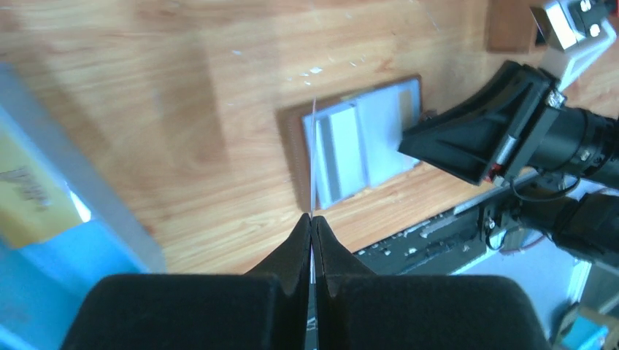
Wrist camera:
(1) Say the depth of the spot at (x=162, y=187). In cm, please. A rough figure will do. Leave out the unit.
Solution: 25
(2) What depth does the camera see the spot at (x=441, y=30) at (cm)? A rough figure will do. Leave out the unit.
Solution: 32
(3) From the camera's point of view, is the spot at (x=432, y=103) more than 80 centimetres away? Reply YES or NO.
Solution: NO
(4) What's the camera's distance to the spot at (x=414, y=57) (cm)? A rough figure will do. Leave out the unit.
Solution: 32
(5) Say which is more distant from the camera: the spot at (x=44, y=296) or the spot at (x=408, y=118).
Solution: spot at (x=408, y=118)
